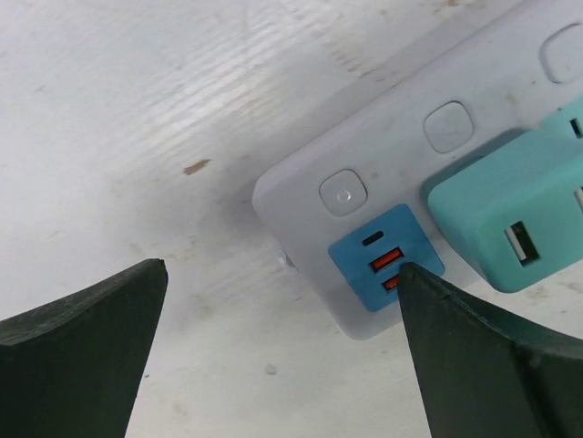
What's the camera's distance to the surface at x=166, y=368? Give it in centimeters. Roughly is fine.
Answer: Estimated at 21 centimeters.
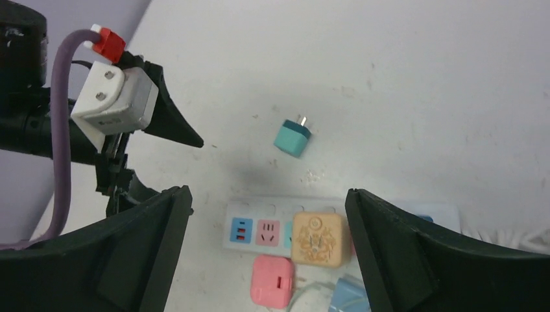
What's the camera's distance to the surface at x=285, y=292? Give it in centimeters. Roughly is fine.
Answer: Estimated at 37 centimeters.
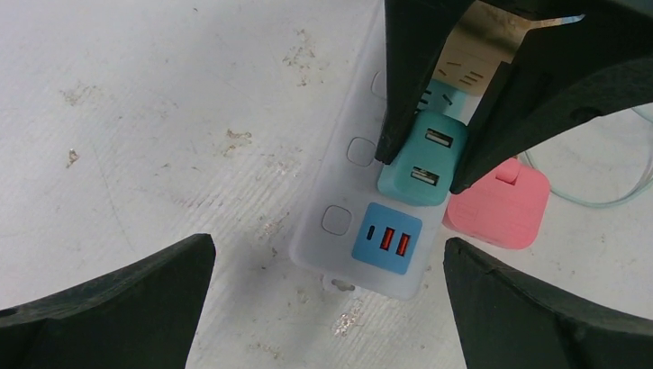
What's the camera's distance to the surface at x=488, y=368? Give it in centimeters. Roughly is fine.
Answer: Estimated at 10 centimeters.
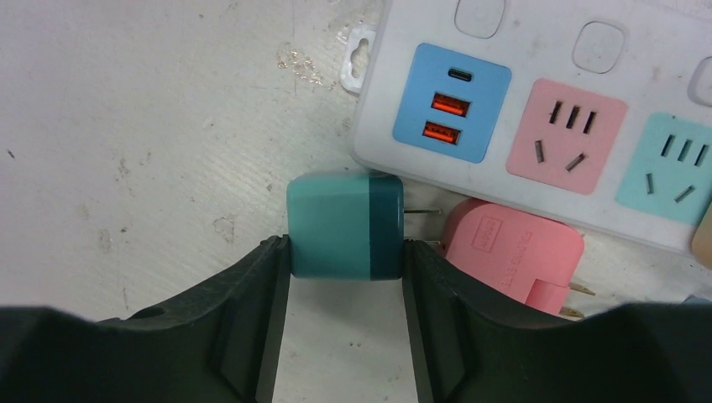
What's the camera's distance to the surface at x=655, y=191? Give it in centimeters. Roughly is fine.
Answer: Estimated at 13 centimeters.
